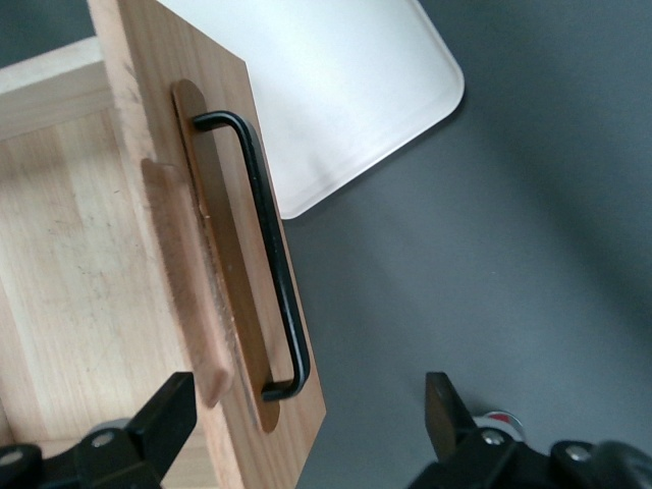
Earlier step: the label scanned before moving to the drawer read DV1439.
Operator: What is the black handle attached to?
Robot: The front of the wooden drawer
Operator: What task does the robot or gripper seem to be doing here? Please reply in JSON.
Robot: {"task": "opening or closing a wooden drawer", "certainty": "likely"}
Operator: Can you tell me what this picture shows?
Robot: A light wooden drawer with a black handle sits on a grey surface beside a white tray-like object, with black gripper parts at the bottom edge.
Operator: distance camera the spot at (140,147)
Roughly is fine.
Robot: roughly 18 cm
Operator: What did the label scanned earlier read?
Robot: DV1439
